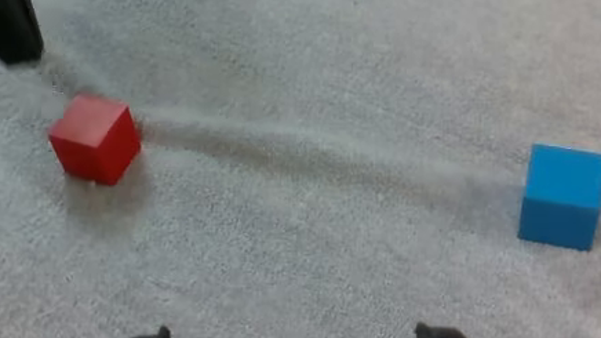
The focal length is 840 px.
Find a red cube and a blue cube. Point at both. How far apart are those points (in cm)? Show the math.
Red cube: pixel (94, 140), depth: about 52.5 cm
Blue cube: pixel (563, 202), depth: about 44.7 cm
Difference in the image plane: about 26.5 cm
Depth difference = 52.5 - 44.7 = 7.8 cm
Straight-line distance = sqrt(difference in the image plane^2 + depth difference^2) = sqrt(26.5^2 + 7.8^2) = 27.6 cm
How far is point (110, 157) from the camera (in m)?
0.540
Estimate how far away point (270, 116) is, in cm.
57.4
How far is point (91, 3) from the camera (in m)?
0.687
